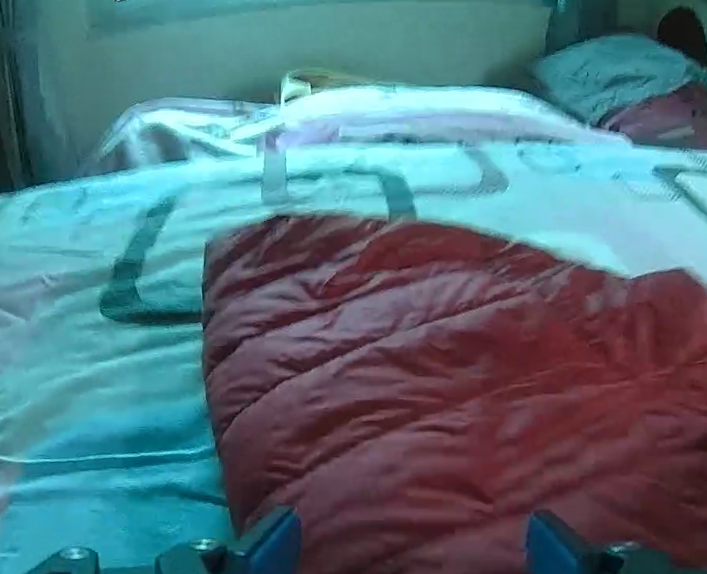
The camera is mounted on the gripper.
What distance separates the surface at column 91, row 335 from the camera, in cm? 34.1 cm
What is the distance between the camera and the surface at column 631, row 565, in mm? 80 mm
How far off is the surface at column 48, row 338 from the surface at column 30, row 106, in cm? 161.6 cm
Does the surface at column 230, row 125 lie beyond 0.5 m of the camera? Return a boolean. True
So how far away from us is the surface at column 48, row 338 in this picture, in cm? 34.1 cm
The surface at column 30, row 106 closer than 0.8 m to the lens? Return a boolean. False
